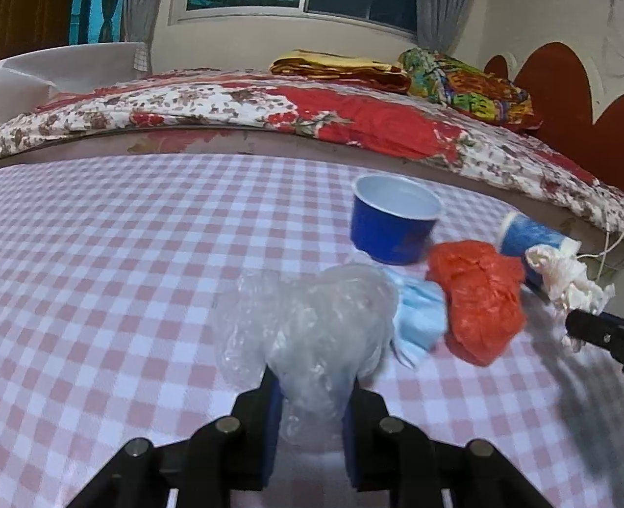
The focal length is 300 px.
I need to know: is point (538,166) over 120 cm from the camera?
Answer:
no
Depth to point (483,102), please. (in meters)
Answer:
1.046 m.
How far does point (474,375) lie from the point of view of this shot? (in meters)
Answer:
Around 0.164 m.
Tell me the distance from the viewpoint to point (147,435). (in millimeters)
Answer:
It's about 113 mm away.
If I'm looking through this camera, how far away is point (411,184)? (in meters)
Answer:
Roughly 0.273 m from the viewpoint.
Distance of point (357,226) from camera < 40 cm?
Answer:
yes
